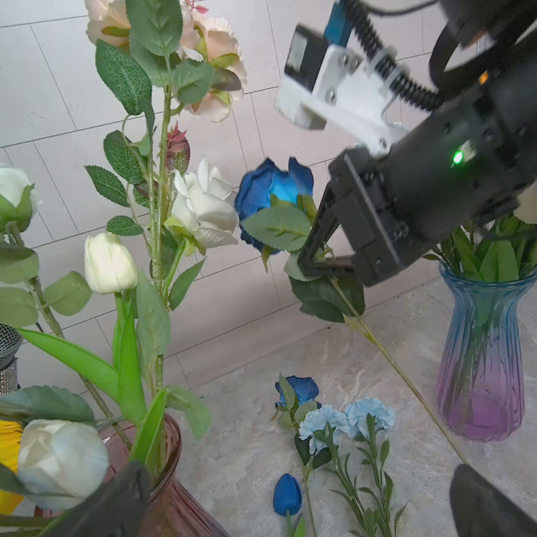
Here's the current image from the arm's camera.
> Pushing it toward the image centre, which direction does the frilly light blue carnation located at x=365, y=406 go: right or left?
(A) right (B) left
B
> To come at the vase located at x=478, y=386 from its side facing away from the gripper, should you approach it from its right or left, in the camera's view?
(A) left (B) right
B
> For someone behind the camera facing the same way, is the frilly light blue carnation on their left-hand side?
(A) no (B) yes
A
